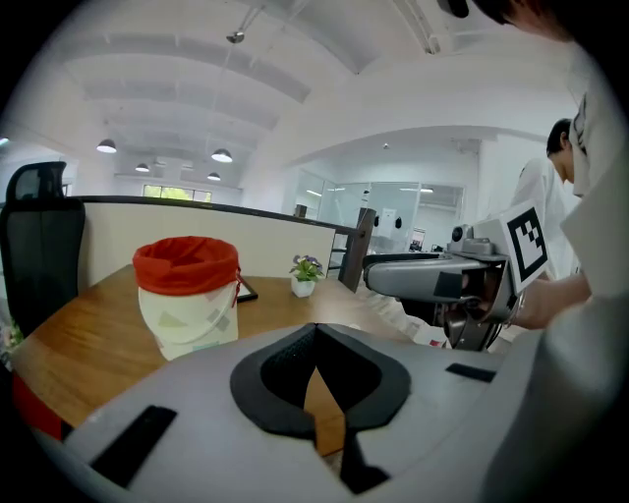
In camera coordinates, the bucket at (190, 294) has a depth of 161 millimetres.
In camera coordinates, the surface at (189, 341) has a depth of 164 millimetres.
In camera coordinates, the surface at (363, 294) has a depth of 2492 millimetres.
